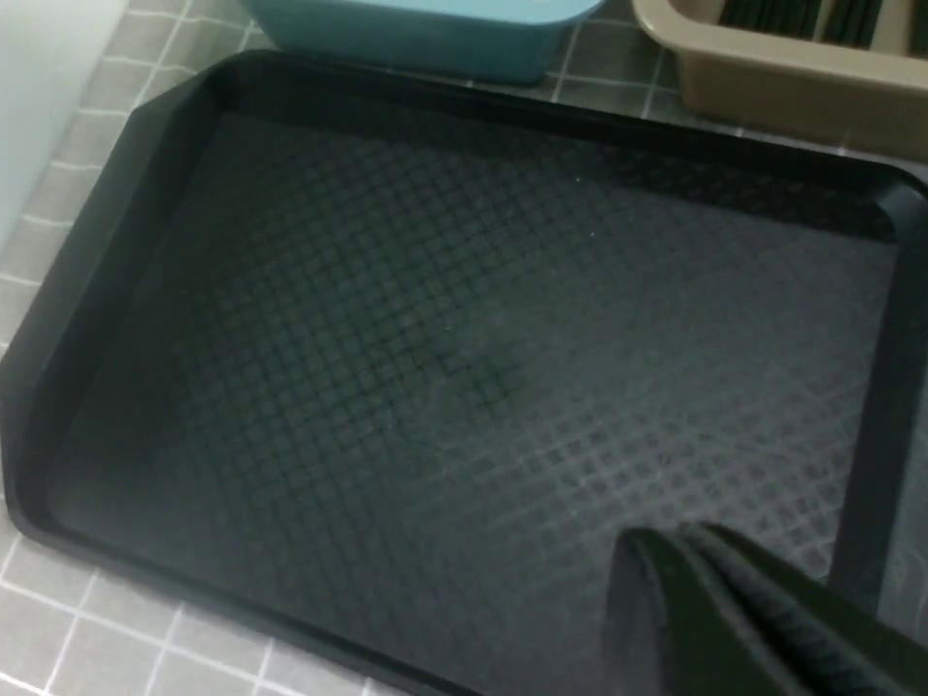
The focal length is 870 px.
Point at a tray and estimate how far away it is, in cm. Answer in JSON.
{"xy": [451, 327], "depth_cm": 44.2}
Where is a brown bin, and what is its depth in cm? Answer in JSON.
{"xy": [863, 100], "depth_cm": 39.1}
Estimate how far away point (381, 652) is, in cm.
39.3
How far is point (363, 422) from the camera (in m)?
0.433
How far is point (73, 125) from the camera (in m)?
0.541
